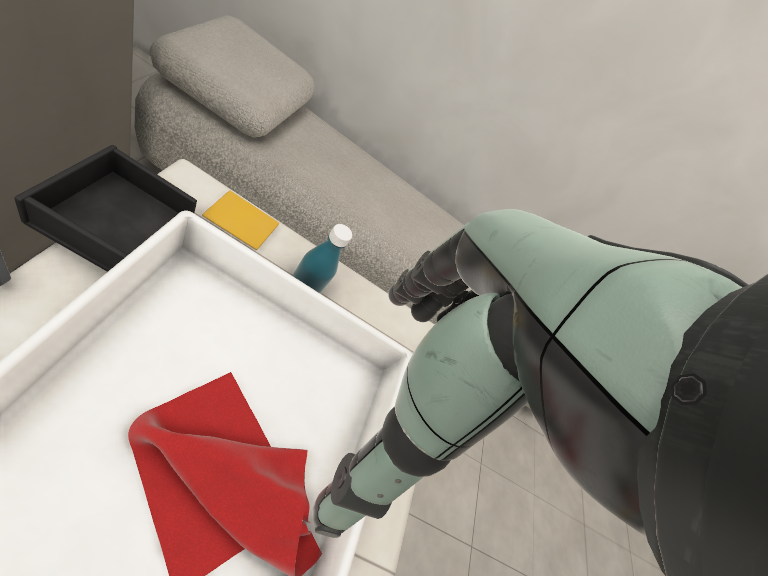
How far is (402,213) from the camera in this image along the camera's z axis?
151.4cm

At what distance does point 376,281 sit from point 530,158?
844mm

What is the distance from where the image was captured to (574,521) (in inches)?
65.25

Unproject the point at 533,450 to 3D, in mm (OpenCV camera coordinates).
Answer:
(697, 758, 1747)

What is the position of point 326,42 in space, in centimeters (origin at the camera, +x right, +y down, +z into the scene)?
(-23.2, -99.0, 151.0)

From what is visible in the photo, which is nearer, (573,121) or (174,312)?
(174,312)

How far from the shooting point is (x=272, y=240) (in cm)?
61.3

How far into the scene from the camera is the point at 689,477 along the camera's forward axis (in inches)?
1.69

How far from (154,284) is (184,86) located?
101.2cm

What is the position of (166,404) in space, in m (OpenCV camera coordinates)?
(-0.238, 0.128, 0.410)

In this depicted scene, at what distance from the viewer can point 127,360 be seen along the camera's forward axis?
0.41m

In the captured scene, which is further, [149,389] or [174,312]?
[174,312]

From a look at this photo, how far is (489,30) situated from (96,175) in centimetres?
135.9

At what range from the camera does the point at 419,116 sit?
1603 mm

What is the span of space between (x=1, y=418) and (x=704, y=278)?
1.648 ft

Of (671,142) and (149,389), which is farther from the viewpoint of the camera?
(671,142)

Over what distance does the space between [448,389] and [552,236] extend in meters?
0.05

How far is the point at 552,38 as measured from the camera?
129.3cm

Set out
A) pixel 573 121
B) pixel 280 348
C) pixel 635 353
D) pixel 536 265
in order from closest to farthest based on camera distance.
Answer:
1. pixel 635 353
2. pixel 536 265
3. pixel 280 348
4. pixel 573 121

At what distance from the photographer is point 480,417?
9.1 centimetres

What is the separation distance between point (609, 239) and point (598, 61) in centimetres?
77.0

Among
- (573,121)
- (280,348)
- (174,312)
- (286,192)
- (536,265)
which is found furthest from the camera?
(573,121)

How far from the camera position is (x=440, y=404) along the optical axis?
93 mm
